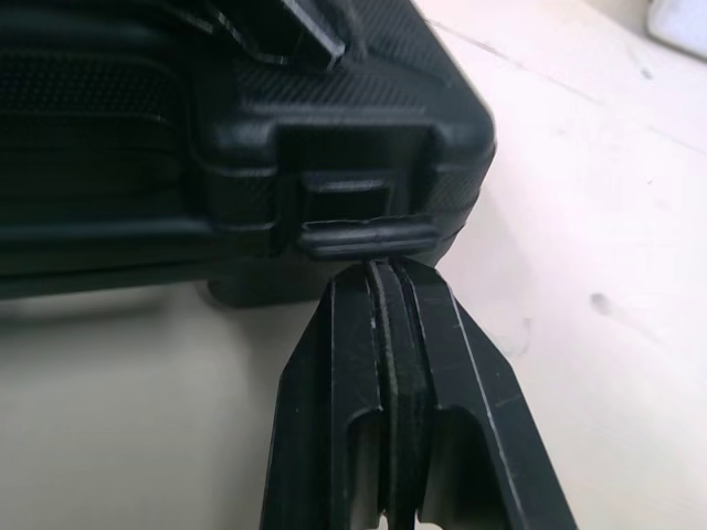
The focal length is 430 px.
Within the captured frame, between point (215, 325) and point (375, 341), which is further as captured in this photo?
point (215, 325)

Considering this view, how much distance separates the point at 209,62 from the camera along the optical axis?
75 millimetres

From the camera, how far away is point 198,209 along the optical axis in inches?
2.98

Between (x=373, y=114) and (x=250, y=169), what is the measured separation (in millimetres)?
25

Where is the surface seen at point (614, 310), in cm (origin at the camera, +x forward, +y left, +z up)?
(14.8, -9.1, -1.5)

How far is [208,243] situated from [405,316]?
0.038 m

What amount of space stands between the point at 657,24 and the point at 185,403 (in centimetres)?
38.5

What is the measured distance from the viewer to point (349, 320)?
0.066 m

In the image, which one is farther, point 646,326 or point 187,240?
point 646,326

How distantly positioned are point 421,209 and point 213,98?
0.045 meters

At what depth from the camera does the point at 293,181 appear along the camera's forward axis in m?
0.076

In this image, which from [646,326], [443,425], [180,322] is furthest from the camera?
[646,326]

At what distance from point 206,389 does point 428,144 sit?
74mm

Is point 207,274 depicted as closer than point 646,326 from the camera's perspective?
Yes

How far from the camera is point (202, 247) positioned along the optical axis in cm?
7.8

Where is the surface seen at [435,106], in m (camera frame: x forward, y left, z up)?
(0.085, -0.016, 0.032)

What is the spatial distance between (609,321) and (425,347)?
0.369 ft

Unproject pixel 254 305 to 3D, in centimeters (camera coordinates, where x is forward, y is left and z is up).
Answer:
(11.2, 2.5, -1.0)

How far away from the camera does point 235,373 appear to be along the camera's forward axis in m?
0.104

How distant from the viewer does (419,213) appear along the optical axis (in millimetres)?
91

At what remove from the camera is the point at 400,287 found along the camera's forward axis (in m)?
0.073

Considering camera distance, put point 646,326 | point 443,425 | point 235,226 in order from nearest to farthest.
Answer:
point 443,425 < point 235,226 < point 646,326

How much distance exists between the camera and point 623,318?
0.147m
